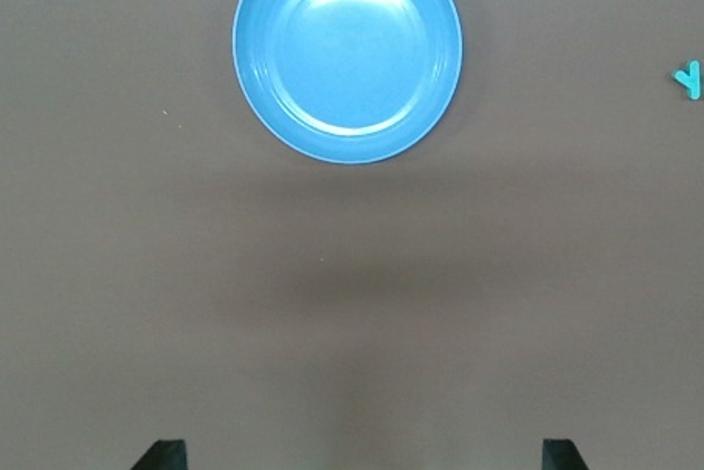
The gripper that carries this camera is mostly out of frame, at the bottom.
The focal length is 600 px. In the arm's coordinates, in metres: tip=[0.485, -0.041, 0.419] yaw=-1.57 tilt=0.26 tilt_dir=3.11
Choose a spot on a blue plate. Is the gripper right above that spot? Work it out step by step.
Blue plate: at (348, 42)
Going straight down, the gripper lands at: (396, 138)
Gap right in the picture: about -0.041 m
Gap up in the picture: about 0.084 m
Picture right, in the arm's axes = (cos(yaw), sin(yaw)) = (cos(-1.57), sin(-1.57)) = (0.001, -1.000)
Picture up, in the arm's axes = (-sin(yaw), cos(yaw)) = (1.000, 0.001)
Move = gap right * picture right + gap up * picture up = -0.041 * (0.001, -1.000) + 0.084 * (1.000, 0.001) = (0.084, 0.041) m
Goal = tip + move = (0.485, -0.041) + (0.084, 0.041) = (0.569, 0.000) m
Distance to move = sqrt(0.084^2 + 0.041^2) = 0.093 m
Lined up (within 0.02 m)? 0.093 >= 0.02, so no
